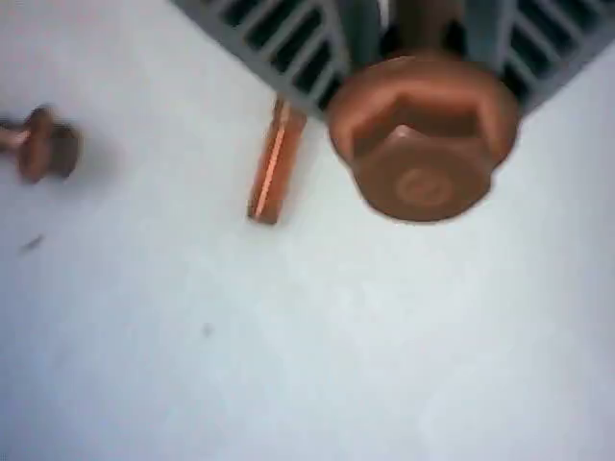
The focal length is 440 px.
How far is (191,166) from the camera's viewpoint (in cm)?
26.8

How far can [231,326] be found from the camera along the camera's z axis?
0.934ft

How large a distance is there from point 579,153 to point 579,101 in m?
0.028

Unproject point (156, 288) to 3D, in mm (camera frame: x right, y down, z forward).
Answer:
(-92, 42, 287)

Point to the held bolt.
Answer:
(420, 144)

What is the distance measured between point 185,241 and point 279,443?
14.6 centimetres

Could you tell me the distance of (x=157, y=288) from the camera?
287 millimetres

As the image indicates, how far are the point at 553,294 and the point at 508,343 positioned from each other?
38 mm

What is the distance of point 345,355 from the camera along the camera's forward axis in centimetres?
27.7

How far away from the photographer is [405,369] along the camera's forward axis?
0.271 meters

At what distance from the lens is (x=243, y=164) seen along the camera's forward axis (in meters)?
0.263

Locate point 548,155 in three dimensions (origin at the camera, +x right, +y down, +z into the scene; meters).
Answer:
(0.138, -0.038, 0.241)

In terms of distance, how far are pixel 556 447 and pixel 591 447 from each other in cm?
2.1

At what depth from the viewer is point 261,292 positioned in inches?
10.96

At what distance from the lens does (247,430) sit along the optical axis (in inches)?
11.45
